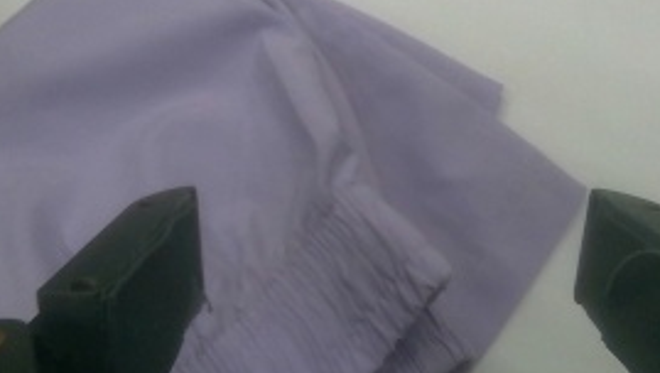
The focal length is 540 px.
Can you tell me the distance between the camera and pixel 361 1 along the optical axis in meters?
0.22

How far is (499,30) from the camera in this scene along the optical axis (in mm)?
207

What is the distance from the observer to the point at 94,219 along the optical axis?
17.3 centimetres

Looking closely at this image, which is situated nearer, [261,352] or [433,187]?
[261,352]

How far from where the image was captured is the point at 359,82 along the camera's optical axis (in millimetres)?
192

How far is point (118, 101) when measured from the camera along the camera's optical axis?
19.5cm

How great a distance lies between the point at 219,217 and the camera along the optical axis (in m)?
0.16

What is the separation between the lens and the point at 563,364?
151mm

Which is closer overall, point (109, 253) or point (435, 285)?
point (109, 253)

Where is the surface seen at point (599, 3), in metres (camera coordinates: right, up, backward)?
(0.107, 0.072, -0.207)

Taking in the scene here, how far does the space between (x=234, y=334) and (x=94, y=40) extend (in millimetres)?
126

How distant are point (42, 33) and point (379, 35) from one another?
12.8cm

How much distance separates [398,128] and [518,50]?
0.06 m

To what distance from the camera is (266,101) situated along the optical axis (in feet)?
0.59

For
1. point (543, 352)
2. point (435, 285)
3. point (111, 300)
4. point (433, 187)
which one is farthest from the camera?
point (433, 187)

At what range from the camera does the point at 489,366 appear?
15.3 centimetres

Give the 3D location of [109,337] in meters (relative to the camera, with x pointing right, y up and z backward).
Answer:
(-0.027, -0.019, -0.066)

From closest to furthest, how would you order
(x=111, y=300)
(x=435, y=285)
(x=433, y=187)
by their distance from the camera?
(x=111, y=300) → (x=435, y=285) → (x=433, y=187)

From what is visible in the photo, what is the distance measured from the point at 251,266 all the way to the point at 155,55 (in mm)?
92

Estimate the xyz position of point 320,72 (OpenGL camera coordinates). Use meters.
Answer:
(-0.003, 0.037, -0.175)

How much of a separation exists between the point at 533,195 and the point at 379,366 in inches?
3.22

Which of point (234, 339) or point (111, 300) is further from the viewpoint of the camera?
point (234, 339)

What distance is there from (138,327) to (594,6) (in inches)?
8.18
